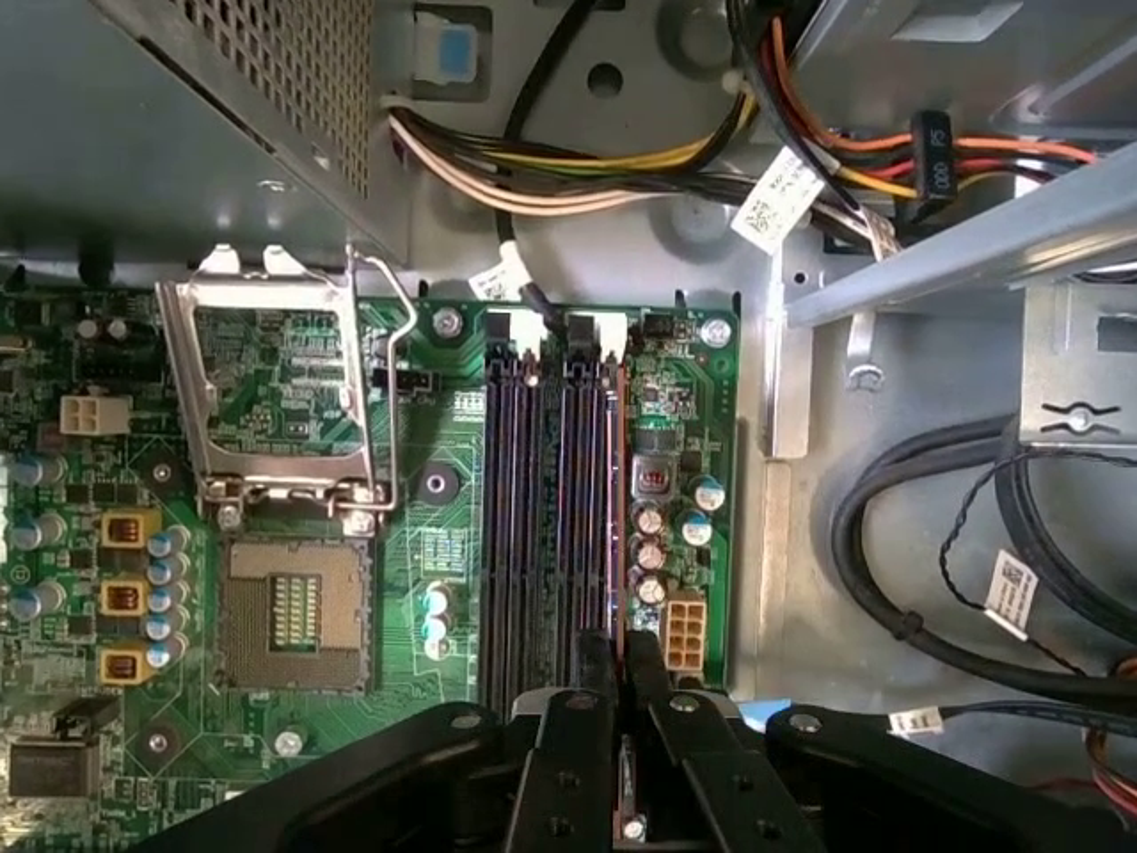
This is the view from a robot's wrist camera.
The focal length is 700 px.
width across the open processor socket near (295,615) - 4.0 cm
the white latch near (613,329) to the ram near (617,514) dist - 4.6 cm
